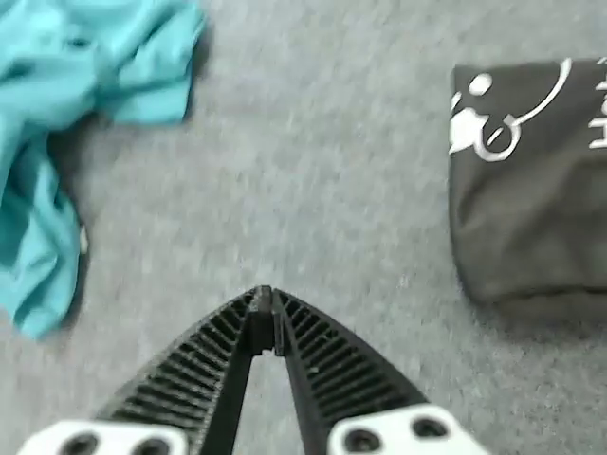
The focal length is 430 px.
**camera to the surface at (514,39) distance pls**
approx. 0.291 m

**What depth would a depth sensor at the camera report for the surface at (139,309)?**
approx. 0.284 m

**Please report the distance between the lens and the surface at (81,32).**
approx. 0.287 m

**Determine whether the surface at (202,245) is positioned at a distance of less than 0.6 m from the camera.**
yes

**Find the distance between the surface at (408,132) and the camera.**
approx. 0.287 m

